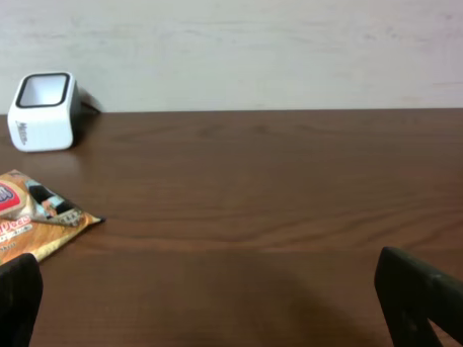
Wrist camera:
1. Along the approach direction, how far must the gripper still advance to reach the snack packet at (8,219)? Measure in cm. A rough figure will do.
17
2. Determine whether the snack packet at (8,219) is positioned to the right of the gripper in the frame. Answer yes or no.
No
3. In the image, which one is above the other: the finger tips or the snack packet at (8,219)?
The snack packet at (8,219)
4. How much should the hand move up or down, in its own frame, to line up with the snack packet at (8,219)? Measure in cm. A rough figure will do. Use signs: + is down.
10
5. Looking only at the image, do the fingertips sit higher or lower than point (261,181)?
Lower
